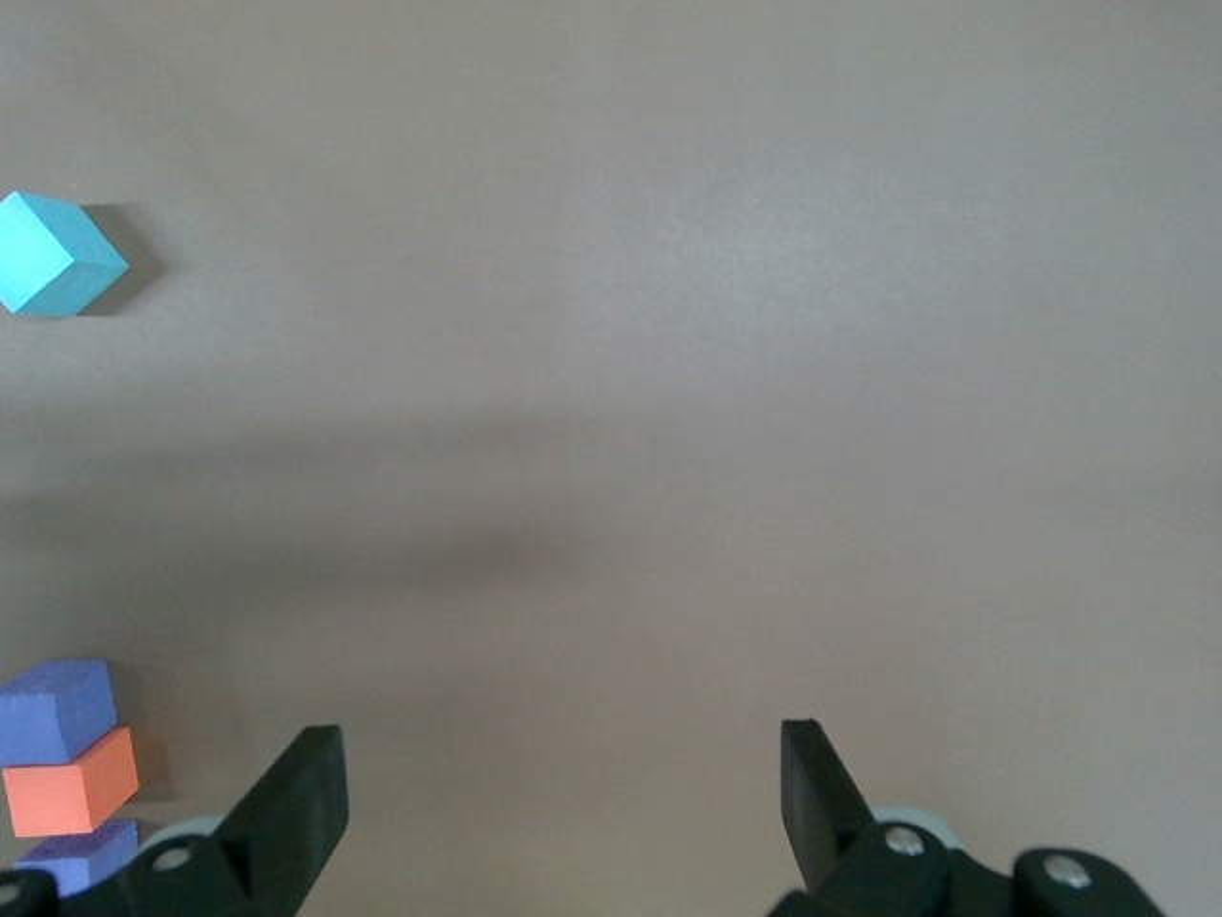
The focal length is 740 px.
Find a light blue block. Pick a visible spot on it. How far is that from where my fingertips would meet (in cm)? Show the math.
Where the fingertips would meet: pixel (567, 730), depth ≈ 16.4 cm
Light blue block: pixel (58, 258), depth ≈ 51.0 cm
Ahead = object depth - fingertip depth = 51.0 - 16.4 = 34.6 cm
Right of the fingertips ≈ -37.8 cm
Down from the fingertips ≈ -20.1 cm
Distance = sqrt(ahead^2 + right^2 + down^2) = sqrt(34.6^2 + (-37.8)^2 + (-20.1)^2) = 55.0 cm
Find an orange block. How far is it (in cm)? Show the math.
Pixel: (73, 797)
Opposite edges: (65, 765), (89, 832)
Span in the image = sqrt((89 - 65)^2 + (832 - 765)^2) = 71 px
Actual span ≈ 5.4 cm
Depth = focal length * actual span / span in the image = 740 * 5.4 / 71 = 56.3 cm
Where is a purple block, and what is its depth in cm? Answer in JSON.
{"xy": [58, 707], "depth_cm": 55.0}
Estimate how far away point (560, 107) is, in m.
0.540
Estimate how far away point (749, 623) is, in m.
0.611
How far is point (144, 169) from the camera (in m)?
0.556
